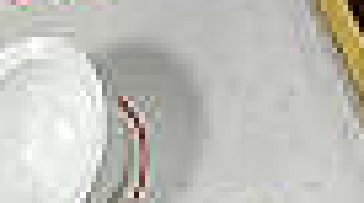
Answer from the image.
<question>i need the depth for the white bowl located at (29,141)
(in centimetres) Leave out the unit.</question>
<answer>37.4</answer>
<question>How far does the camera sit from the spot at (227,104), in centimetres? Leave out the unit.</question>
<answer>32.0</answer>
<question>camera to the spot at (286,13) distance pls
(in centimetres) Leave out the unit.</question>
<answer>31.8</answer>
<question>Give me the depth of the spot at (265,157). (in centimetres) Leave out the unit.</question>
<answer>30.0</answer>
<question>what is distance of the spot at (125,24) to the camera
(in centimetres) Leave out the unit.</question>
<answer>37.6</answer>
